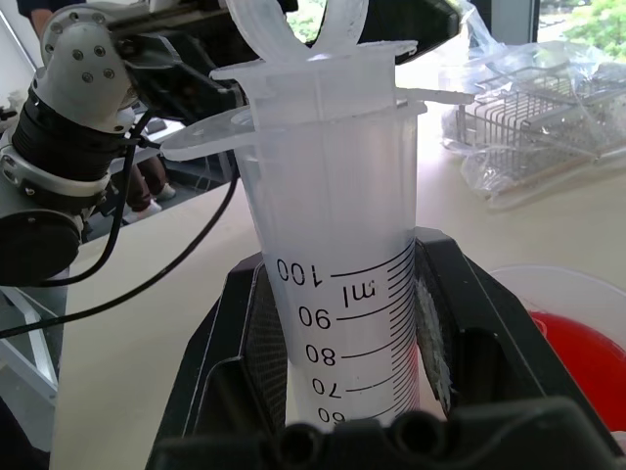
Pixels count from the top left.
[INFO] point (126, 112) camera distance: 236 mm
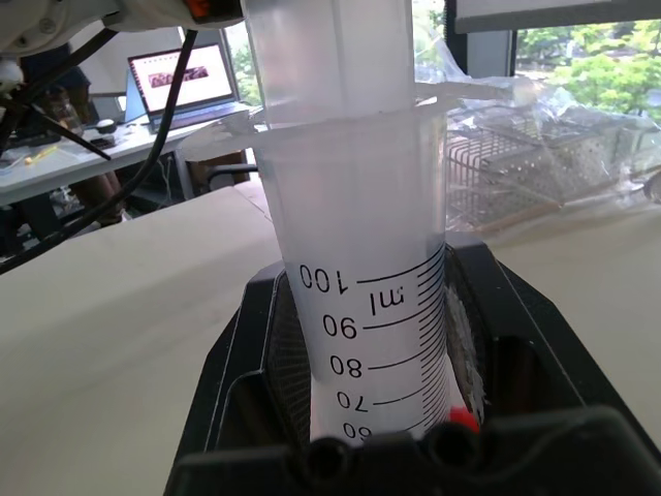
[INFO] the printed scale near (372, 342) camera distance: 77 mm
